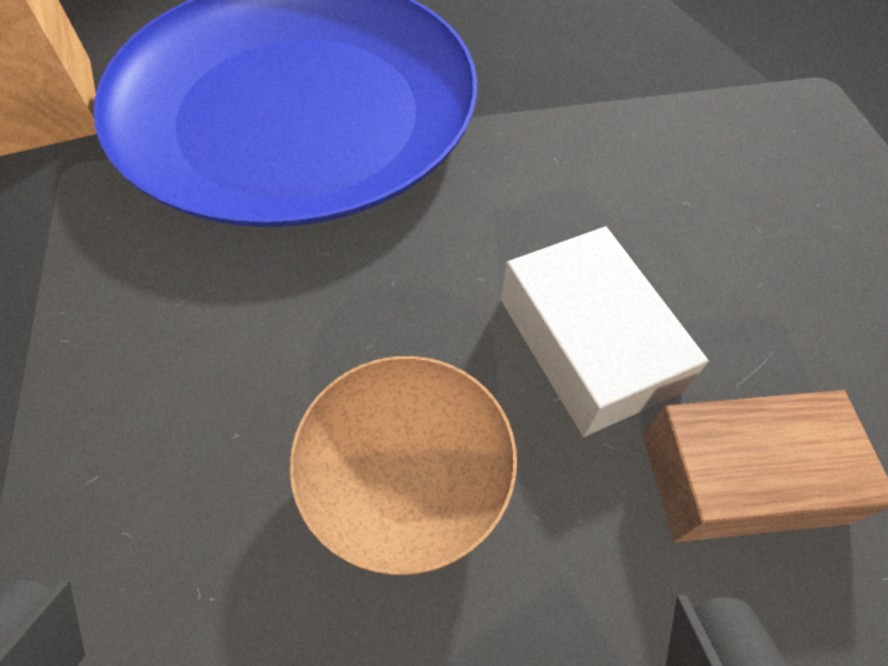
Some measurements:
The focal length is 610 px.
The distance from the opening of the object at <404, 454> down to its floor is 33 mm.
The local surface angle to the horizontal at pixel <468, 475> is 38 degrees.
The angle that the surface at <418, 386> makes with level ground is 55 degrees.
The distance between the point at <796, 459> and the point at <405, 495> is 163 mm.
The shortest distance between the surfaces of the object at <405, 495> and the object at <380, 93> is 97 mm.
